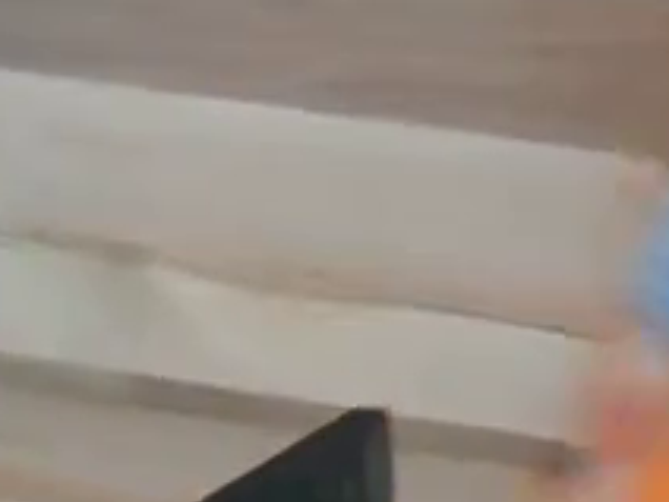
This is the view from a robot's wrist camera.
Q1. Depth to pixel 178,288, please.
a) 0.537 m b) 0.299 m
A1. b) 0.299 m

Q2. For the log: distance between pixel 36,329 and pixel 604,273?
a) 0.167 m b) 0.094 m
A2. a) 0.167 m

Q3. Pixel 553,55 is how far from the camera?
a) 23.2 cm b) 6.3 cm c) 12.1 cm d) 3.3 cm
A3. a) 23.2 cm

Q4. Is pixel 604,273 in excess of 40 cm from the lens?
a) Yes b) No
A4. b) No

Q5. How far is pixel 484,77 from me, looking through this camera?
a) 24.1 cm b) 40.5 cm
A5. a) 24.1 cm

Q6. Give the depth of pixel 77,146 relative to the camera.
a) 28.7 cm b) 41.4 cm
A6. a) 28.7 cm

